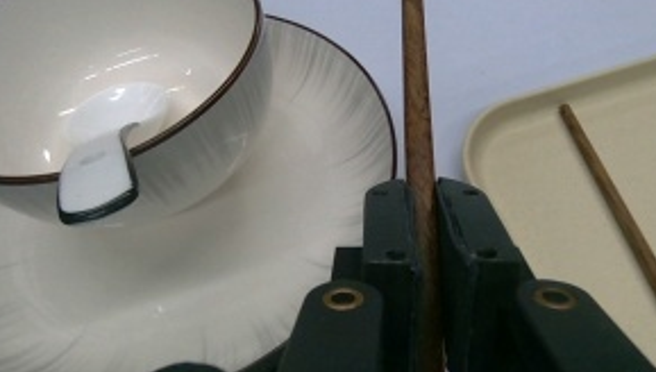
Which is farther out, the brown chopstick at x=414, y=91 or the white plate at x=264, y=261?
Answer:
The white plate
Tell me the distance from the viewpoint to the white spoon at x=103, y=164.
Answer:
12.3 cm
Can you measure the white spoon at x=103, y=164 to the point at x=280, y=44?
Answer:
12.9 cm
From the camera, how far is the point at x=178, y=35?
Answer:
21.8 cm
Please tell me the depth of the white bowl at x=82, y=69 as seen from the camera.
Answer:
21.5 cm
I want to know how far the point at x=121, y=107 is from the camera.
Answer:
21.7 cm
